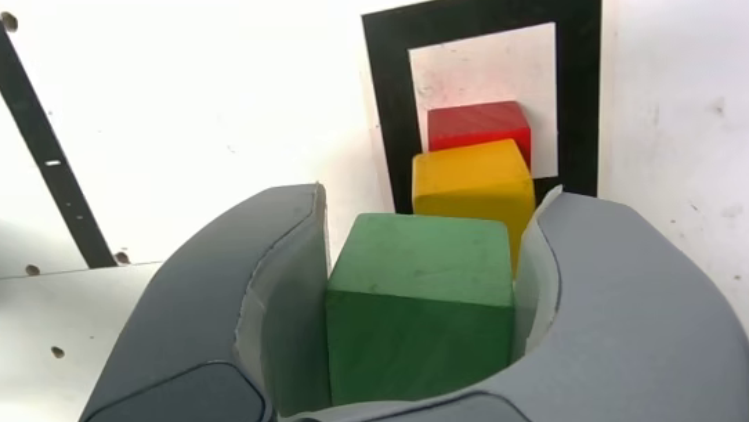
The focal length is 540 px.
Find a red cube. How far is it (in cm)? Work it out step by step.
Pixel: (485, 122)
Opposite edges: (429, 134), (529, 134)
Size in the image = 529 − 429 = 100 px
Actual size ≈ 3.9 cm
Distance = focal length × actual size ÷ size in the image = 540 × 3.9 ÷ 100 = 21.1 cm
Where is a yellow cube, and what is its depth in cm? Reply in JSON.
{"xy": [482, 180], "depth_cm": 18.7}
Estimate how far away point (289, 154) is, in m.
0.272
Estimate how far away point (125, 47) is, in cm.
25.7
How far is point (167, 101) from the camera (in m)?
0.267
